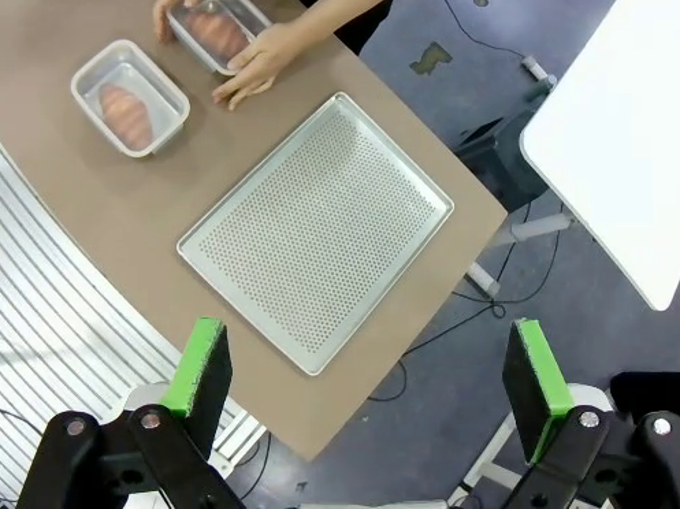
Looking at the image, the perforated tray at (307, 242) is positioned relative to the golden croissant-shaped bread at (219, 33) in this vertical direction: down.
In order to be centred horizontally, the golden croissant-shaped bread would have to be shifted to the right.
